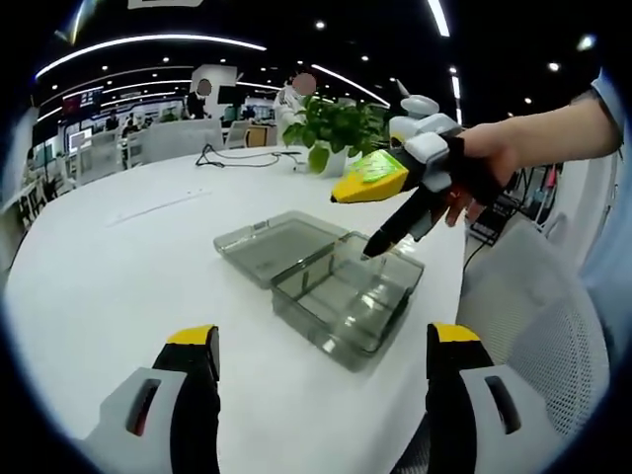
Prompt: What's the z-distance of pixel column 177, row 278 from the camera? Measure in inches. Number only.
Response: 8.5

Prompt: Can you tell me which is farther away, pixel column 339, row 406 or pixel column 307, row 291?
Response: pixel column 307, row 291

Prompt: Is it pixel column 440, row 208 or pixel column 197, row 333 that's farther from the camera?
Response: pixel column 440, row 208

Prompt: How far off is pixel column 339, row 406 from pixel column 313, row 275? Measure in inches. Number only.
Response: 6.1

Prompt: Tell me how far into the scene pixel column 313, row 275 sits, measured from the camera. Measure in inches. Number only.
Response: 9.9

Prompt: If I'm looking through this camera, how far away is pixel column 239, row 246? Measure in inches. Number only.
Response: 10.3

